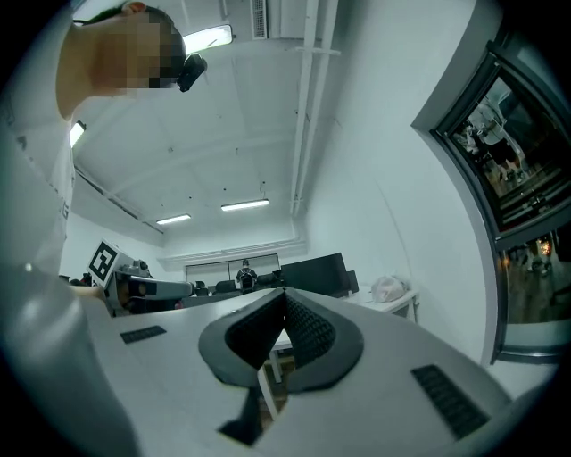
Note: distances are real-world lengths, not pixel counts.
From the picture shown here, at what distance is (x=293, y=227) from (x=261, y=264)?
165.7cm

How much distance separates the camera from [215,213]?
163.71 inches

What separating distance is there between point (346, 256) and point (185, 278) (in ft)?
17.295

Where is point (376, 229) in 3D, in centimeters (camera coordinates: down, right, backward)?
(4.8, 90.6, -118.8)

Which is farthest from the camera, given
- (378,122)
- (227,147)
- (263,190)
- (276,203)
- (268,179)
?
(276,203)

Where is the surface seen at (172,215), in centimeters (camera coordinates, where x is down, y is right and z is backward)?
(-31.8, -380.7, -377.8)

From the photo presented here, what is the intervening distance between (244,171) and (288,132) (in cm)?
134.0

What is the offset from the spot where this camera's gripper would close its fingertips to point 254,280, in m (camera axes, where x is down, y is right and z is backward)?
(1.324, -0.751, -3.042)

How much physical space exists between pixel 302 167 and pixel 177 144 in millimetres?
2474

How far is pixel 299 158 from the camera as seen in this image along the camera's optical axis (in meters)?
2.104

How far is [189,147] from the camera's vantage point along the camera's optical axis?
2.106 meters

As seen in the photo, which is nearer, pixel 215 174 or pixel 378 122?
pixel 378 122

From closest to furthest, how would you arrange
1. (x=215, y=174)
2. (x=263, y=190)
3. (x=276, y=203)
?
(x=215, y=174) → (x=263, y=190) → (x=276, y=203)

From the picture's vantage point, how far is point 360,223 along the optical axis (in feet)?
4.769

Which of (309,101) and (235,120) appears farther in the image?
(235,120)

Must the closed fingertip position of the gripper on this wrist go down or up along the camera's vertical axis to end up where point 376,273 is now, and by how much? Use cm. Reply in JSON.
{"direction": "down", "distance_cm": 47.2}

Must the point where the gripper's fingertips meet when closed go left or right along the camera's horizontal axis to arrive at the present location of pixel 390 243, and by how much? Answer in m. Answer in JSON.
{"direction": "right", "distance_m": 0.945}

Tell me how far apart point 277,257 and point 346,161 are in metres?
3.593

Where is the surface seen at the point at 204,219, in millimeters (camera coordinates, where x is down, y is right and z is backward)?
(-203, -2805, -4287)

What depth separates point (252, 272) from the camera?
328.5 cm

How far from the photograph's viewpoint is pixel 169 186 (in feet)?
9.095

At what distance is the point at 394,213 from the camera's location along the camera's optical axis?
930 millimetres

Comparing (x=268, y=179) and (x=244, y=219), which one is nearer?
(x=268, y=179)

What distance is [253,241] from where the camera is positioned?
4.211 metres

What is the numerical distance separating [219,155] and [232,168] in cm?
42.4

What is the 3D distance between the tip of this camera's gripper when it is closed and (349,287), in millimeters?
1337

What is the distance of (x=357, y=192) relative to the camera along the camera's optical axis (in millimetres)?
1417
